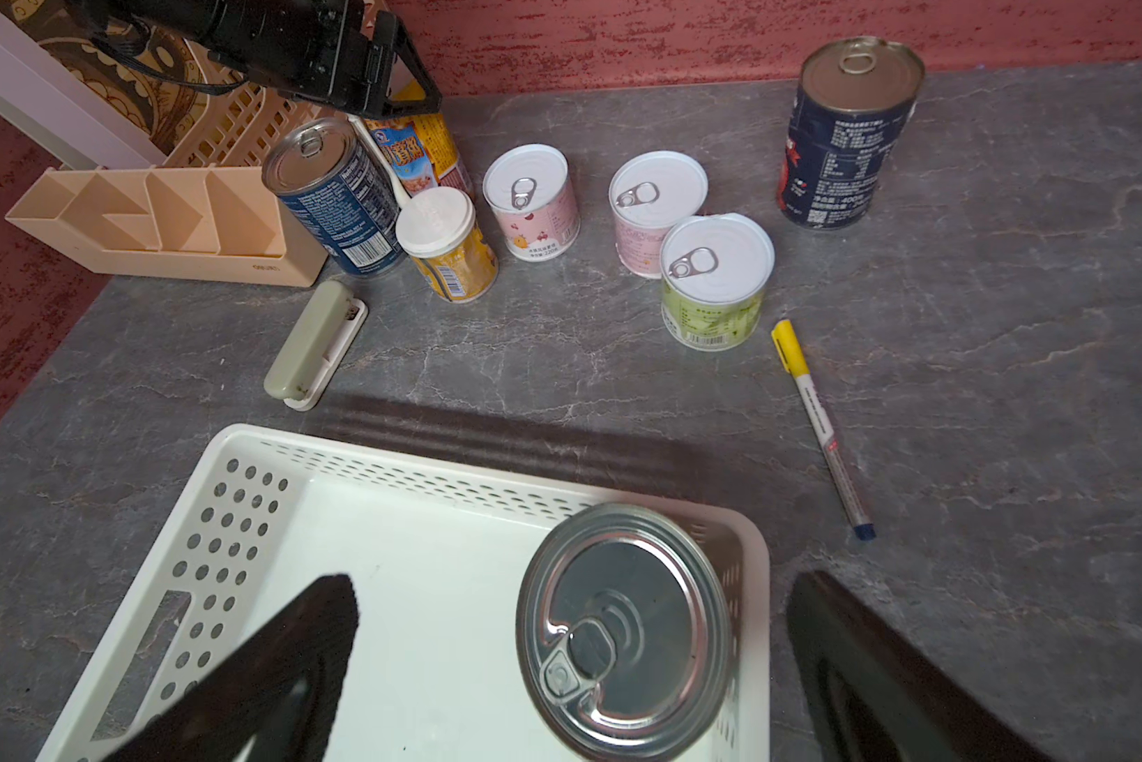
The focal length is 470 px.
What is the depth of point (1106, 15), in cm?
41.1
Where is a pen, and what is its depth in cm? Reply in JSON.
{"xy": [783, 335], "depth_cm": 34.0}
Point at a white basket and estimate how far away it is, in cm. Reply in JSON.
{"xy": [430, 530], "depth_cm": 33.2}
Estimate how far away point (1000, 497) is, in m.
0.275
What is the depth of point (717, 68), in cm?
52.5
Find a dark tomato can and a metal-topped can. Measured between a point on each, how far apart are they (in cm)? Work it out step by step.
Dark tomato can: pixel (323, 173), depth: about 38.2 cm
Metal-topped can: pixel (625, 644), depth: about 18.6 cm
Gap across the image: about 32.3 cm
Depth gap = 38.2 - 18.6 = 19.6 cm
Straight-line distance = sqrt(gap across the image^2 + depth gap^2) = sqrt(32.3^2 + 19.6^2) = 37.8 cm
